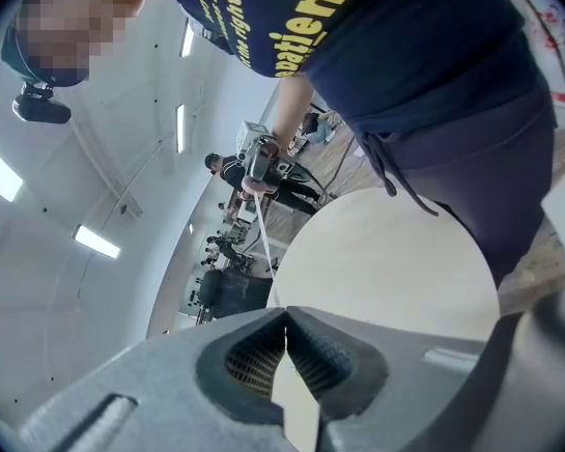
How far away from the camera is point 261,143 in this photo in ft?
1.088

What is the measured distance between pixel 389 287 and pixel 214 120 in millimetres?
4972

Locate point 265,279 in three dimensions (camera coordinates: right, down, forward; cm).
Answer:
(-17.6, 56.1, 157.9)

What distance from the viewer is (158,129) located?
2.547 m

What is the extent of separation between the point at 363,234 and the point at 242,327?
47.6cm

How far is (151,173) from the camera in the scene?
3.199 meters

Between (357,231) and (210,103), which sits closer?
(357,231)

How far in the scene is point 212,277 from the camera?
1.354 meters

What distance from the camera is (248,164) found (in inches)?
14.66

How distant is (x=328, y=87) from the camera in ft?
0.497

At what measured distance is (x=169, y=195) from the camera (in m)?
3.789

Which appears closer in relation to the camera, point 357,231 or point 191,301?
point 357,231

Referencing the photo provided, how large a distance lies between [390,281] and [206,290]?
1421mm

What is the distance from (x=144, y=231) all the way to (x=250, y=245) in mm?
3242

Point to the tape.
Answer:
(261, 222)

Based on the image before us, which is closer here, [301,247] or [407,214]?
[407,214]

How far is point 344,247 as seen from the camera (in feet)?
1.696

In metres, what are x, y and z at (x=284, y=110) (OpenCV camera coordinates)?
(0.004, -0.279, 0.328)
